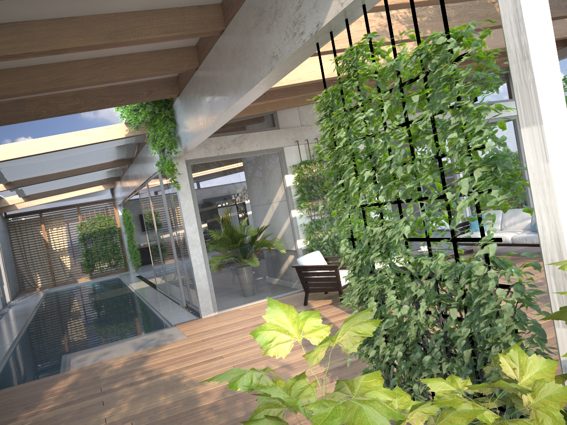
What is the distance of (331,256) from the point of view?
8.19 meters

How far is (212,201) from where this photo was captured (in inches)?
331

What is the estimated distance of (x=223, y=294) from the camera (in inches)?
331

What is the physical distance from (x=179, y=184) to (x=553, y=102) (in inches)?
258

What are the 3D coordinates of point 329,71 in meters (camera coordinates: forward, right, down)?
(6.80, 0.63, -1.96)

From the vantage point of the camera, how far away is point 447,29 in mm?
2284

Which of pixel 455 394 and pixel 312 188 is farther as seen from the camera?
pixel 312 188

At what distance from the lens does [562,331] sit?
194 cm

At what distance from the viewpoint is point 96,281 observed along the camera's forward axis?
63.2 ft

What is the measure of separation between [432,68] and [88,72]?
418 cm

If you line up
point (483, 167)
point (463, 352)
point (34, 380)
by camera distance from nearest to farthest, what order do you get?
point (483, 167), point (463, 352), point (34, 380)

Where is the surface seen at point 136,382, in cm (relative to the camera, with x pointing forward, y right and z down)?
(544, -163, 188)

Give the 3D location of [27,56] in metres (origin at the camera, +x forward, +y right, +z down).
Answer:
(4.18, -2.18, -1.33)

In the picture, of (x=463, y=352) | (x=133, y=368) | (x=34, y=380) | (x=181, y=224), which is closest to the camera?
(x=463, y=352)

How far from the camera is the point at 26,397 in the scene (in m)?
5.63

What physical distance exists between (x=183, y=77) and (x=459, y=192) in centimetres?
521

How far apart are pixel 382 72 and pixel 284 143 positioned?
623 centimetres

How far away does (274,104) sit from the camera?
8347 millimetres

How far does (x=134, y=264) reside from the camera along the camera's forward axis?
1894 cm

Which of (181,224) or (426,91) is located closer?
(426,91)

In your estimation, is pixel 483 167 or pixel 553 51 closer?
pixel 553 51

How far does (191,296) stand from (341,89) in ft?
22.6

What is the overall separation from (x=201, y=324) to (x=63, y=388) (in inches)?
95.8
